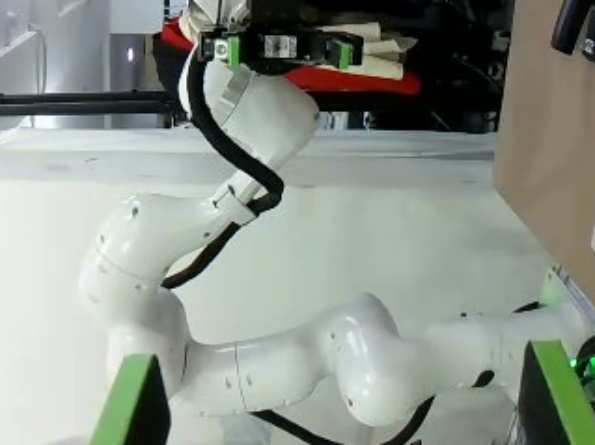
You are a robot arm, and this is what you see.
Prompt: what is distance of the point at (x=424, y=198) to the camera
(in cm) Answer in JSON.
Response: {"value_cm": 202.3}

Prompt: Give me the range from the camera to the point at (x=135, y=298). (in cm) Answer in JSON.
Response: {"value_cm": 86.4}

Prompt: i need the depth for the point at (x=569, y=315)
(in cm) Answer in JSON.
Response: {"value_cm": 100.7}

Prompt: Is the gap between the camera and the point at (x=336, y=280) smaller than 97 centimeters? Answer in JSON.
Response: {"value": false}

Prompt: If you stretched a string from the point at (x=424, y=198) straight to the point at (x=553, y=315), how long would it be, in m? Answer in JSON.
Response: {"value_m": 1.026}

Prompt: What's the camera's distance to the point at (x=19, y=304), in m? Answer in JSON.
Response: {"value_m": 1.993}

